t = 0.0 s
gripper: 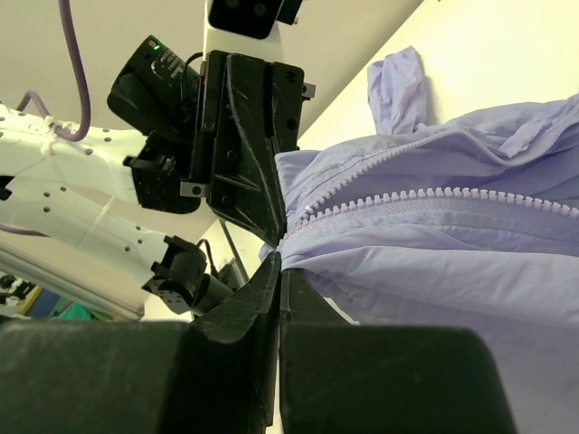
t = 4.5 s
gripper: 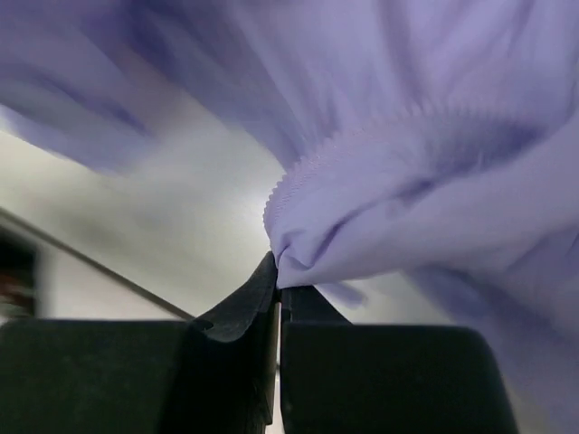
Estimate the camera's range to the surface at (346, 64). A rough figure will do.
~171 millimeters

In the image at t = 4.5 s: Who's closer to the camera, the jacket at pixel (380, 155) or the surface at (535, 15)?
The surface at (535, 15)

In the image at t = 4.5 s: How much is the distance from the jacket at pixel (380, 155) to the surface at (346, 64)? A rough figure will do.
~46 millimeters

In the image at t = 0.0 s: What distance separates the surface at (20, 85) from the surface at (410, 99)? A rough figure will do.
~667 millimeters

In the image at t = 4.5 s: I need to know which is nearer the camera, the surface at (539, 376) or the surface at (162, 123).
The surface at (539, 376)

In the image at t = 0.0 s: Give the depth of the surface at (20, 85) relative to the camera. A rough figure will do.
~615 millimeters

